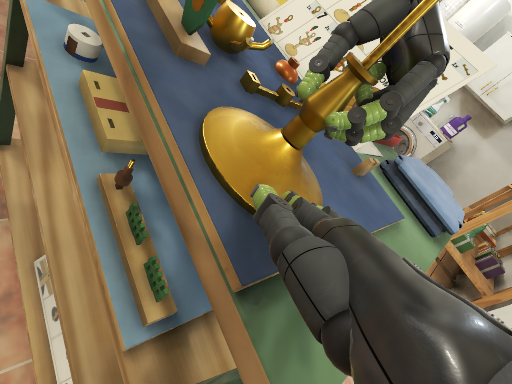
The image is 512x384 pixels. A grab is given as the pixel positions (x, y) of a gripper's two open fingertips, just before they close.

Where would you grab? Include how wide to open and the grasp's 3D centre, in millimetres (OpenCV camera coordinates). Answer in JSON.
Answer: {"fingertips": [[107, 171], [142, 178]], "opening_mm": 46, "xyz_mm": [-183, -23, 389]}

